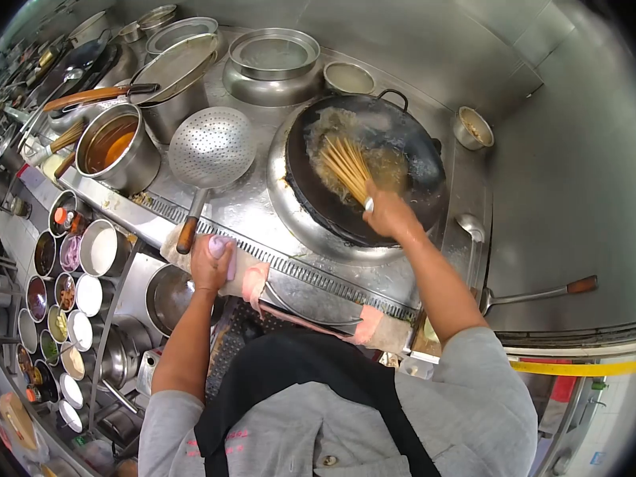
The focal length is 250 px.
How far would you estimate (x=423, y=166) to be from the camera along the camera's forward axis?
2.154ft

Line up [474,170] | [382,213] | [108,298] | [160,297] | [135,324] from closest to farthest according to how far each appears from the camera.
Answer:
[382,213] → [108,298] → [160,297] → [474,170] → [135,324]

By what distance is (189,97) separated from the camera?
54.1 cm

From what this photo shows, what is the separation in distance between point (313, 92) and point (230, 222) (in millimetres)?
539

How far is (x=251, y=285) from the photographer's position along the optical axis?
1.810 ft

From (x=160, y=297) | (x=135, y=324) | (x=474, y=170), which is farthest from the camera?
(x=135, y=324)

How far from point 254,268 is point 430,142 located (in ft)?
1.990

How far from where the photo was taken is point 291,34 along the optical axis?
0.672m

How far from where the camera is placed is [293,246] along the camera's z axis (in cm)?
65.5

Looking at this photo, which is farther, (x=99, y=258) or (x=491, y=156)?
(x=491, y=156)

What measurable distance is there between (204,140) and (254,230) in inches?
12.66

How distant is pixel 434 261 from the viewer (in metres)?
0.370

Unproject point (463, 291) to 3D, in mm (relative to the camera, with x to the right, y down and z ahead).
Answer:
(237, 84, 339)

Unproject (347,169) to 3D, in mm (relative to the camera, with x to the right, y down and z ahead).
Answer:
(70, -165, 567)

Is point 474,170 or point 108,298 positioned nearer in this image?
point 108,298

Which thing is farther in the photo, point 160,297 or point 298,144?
point 160,297

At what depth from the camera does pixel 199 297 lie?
0.451m

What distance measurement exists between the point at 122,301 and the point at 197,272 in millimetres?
860

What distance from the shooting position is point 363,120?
0.664 m

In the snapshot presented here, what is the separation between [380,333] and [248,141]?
63.2 centimetres

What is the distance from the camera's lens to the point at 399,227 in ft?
1.342

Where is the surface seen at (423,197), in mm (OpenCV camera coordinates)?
(297, -117, 639)

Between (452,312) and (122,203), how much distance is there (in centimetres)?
82.6
